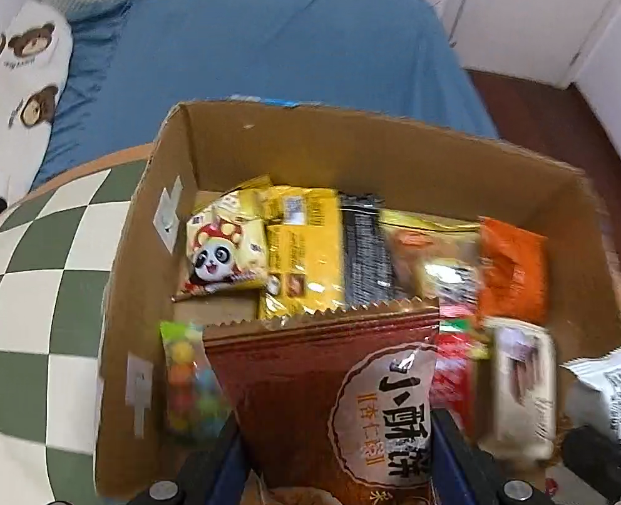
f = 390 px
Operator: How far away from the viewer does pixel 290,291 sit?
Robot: 25 cm.
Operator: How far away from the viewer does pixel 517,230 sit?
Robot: 29 cm.
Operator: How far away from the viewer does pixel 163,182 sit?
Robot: 23 cm.
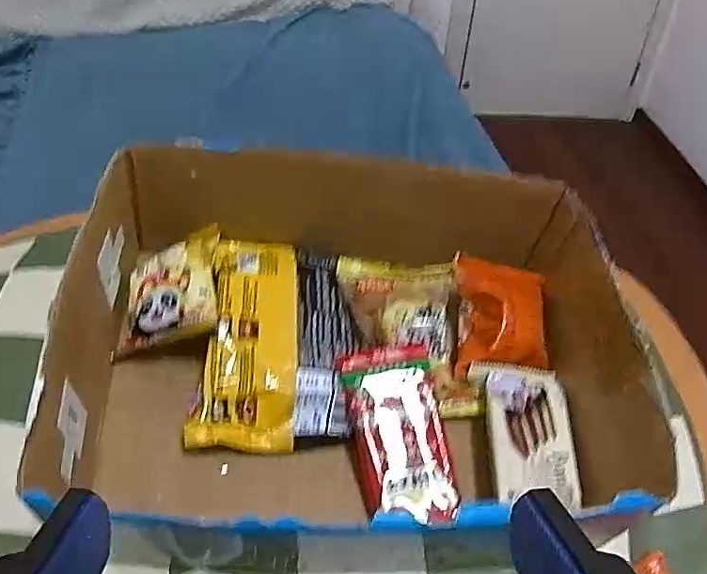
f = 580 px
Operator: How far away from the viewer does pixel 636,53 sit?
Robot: 200 cm.
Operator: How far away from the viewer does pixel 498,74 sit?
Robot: 197 cm.
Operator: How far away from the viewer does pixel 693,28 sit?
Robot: 188 cm.
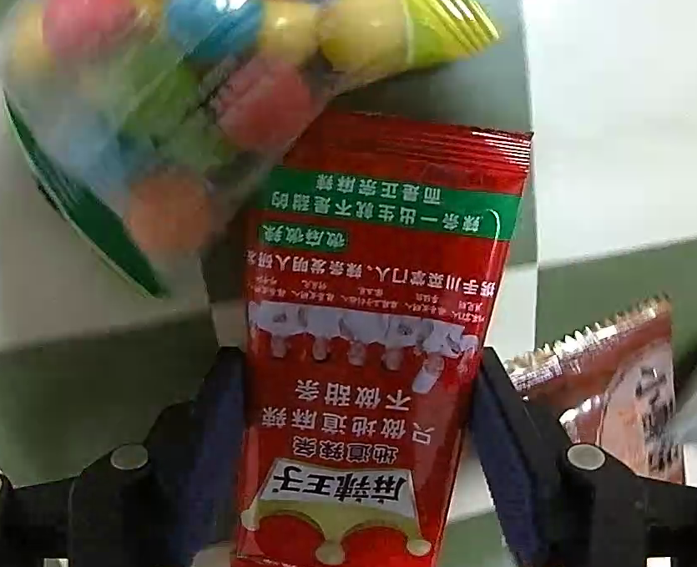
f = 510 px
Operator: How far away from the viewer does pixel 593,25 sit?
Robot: 10 cm.
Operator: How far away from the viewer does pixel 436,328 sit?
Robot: 10 cm.
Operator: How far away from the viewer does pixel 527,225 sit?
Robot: 11 cm.
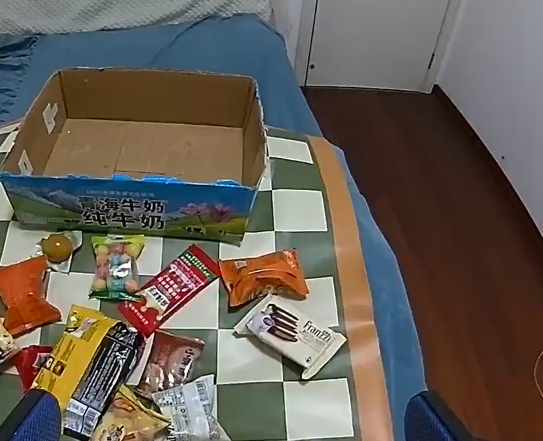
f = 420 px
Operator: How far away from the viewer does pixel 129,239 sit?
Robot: 57 cm.
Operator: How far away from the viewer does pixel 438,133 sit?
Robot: 236 cm.
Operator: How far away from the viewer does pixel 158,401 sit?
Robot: 43 cm.
